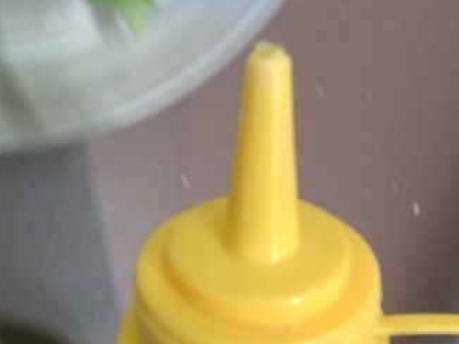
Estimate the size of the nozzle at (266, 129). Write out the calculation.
True size ≈ 3.4 cm
Endpoints: (262, 263), (269, 42)
Apparent size = sqrt((269 - 262)^2 + (263 - 42)^2) = 221 px
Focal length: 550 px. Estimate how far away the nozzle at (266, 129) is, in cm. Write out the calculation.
Distance from the camera = focal length * true size / apparent size = 550 * 3.4 / 221 = 8.5 cm
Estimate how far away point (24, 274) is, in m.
0.23
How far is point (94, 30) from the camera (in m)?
0.17
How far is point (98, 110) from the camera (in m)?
0.17
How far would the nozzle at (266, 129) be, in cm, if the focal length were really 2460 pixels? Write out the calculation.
Distance from the camera = focal length * true size / apparent size = 2460 * 3.4 / 221 = 37.8 cm
